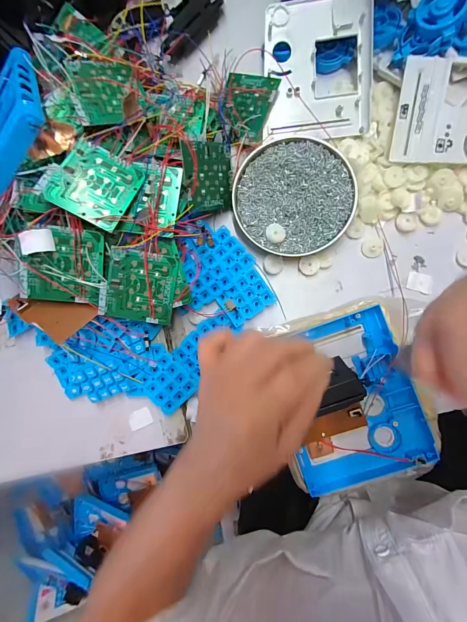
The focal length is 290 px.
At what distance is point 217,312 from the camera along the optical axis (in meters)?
0.344

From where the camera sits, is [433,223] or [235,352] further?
[433,223]

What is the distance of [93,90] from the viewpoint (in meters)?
0.287

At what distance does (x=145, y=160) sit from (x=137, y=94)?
0.080 metres

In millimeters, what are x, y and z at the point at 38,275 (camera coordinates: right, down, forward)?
(-190, -35, 279)

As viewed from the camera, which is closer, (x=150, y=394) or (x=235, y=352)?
(x=235, y=352)

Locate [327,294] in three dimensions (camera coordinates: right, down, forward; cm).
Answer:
(11.2, -2.0, 34.3)

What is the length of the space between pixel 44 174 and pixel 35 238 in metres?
0.059

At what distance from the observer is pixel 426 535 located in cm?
21.9

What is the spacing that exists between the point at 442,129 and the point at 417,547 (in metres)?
0.395

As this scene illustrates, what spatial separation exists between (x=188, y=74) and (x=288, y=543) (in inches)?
21.85

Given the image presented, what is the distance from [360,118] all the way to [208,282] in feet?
0.841

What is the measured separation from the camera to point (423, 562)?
0.656 feet

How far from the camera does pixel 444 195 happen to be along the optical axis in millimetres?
323

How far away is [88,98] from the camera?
283mm

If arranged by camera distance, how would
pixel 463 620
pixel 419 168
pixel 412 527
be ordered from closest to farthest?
pixel 463 620
pixel 412 527
pixel 419 168

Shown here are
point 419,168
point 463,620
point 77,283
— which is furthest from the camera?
point 419,168

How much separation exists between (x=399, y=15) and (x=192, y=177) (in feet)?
0.995

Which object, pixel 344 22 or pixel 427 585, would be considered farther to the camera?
pixel 344 22

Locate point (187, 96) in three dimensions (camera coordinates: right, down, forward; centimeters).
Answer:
(-5.1, -23.7, 31.7)

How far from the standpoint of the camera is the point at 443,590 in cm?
18.3

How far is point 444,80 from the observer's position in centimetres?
30.9

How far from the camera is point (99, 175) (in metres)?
0.272
